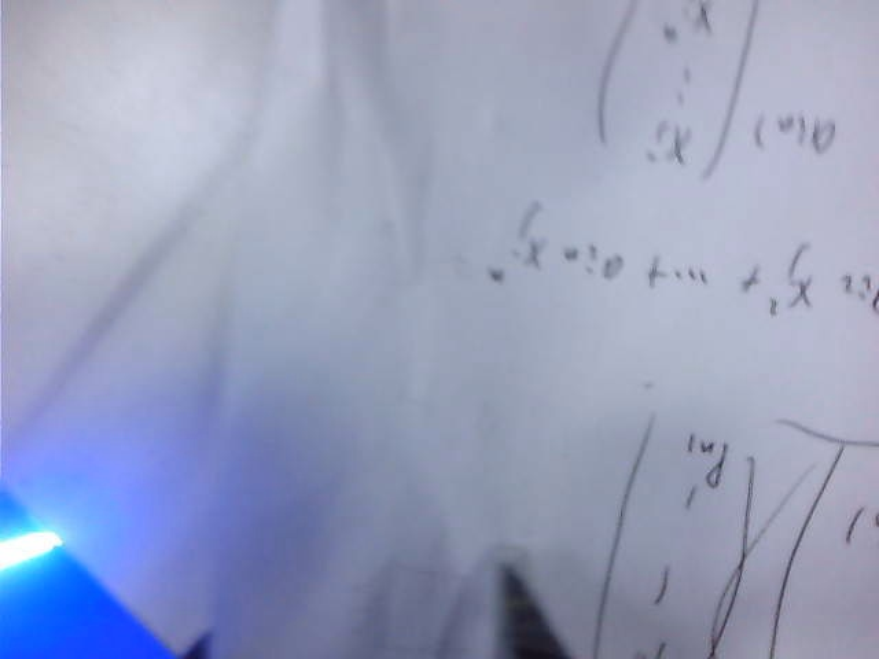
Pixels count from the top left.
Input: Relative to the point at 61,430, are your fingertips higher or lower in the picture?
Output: Lower.
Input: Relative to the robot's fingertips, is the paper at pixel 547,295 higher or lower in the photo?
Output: Higher.
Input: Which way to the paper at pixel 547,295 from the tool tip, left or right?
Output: Right.
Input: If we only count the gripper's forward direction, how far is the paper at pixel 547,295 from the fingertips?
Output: About 37 millimeters.
